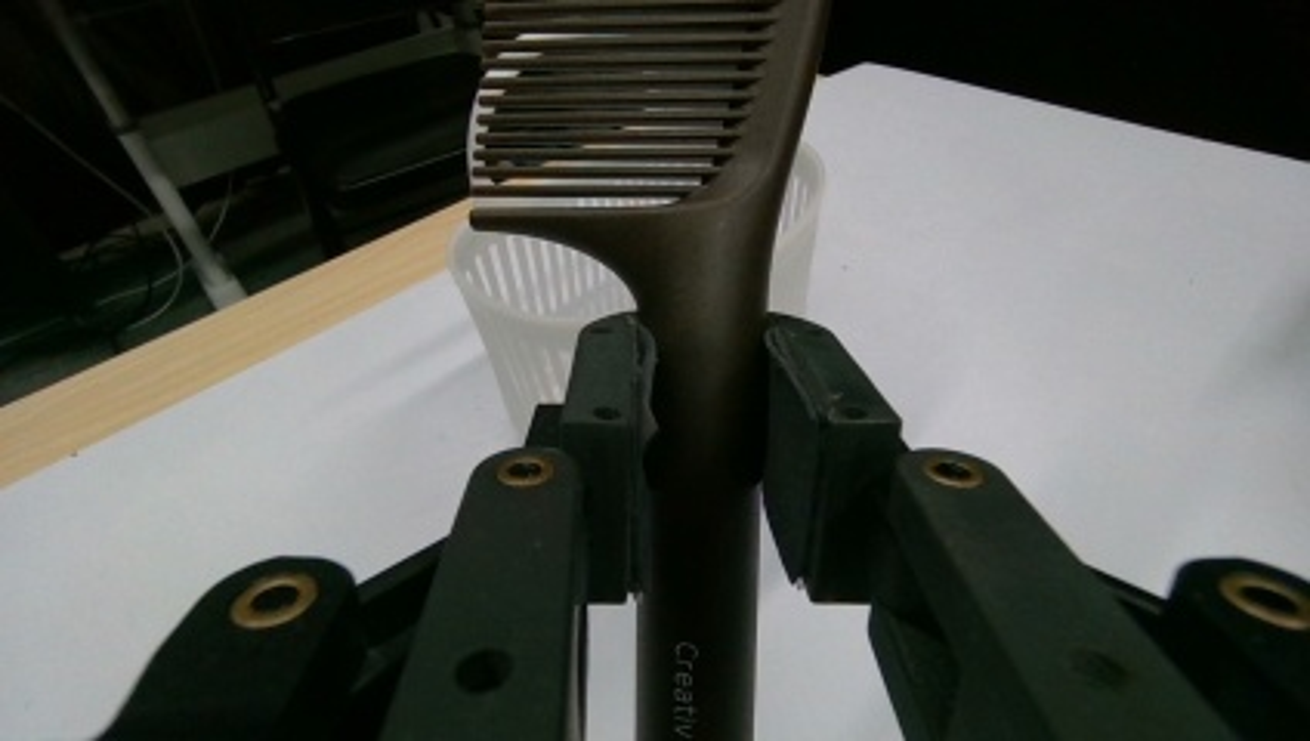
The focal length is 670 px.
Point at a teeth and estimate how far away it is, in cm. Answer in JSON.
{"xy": [619, 81], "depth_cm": 10.0}
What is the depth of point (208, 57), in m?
1.46
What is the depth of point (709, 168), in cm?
9.9
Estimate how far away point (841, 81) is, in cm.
54.1
